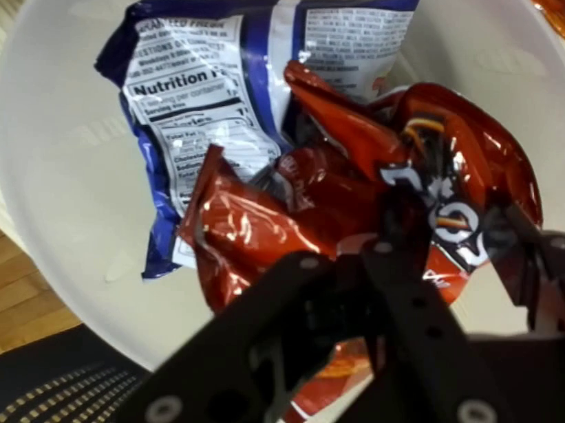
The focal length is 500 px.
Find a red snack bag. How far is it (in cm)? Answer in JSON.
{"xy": [418, 142], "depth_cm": 15.5}
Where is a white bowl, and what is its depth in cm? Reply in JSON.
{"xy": [482, 47], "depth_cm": 22.5}
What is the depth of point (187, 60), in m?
0.182
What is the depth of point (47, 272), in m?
0.197
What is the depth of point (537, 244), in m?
0.123
